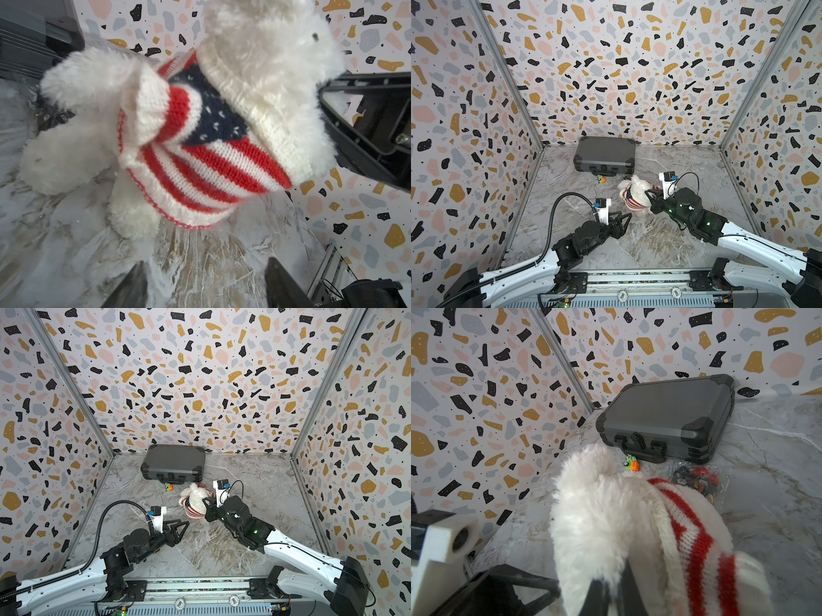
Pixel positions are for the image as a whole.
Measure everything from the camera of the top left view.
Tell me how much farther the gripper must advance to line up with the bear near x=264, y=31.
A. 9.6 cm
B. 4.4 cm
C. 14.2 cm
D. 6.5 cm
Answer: D
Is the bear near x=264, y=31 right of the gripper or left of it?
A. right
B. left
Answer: A
